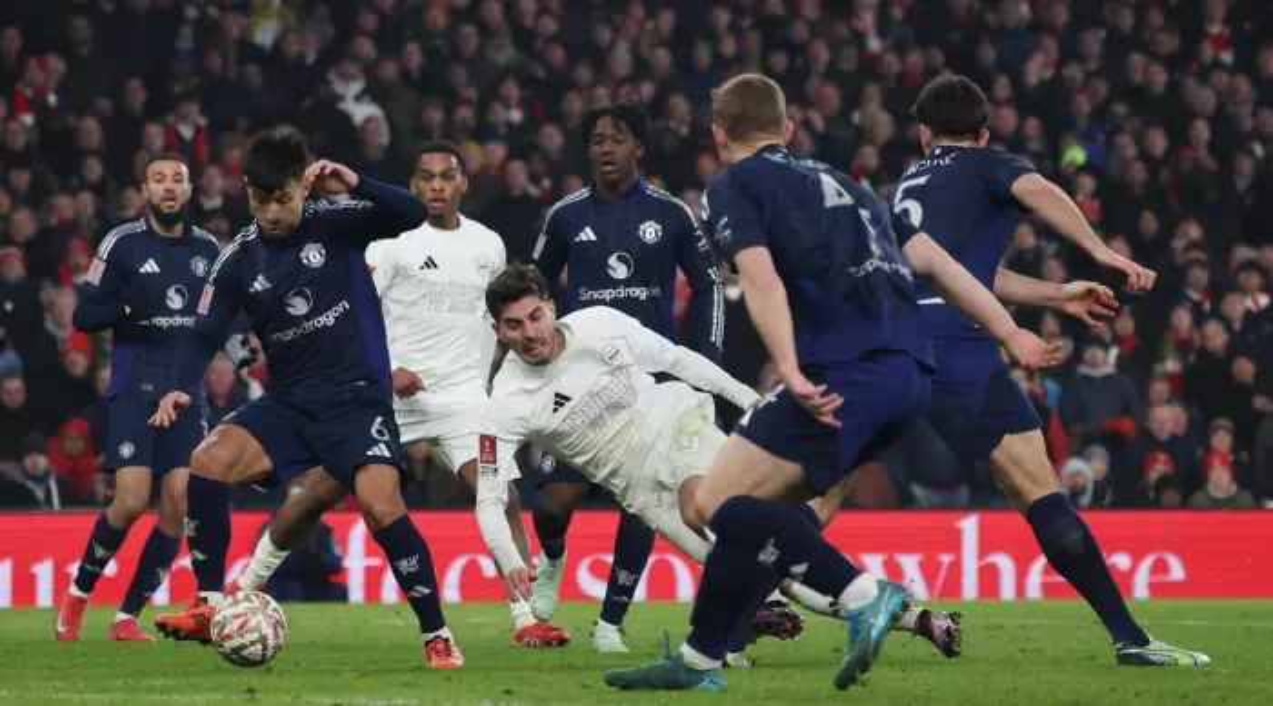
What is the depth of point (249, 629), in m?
15.992
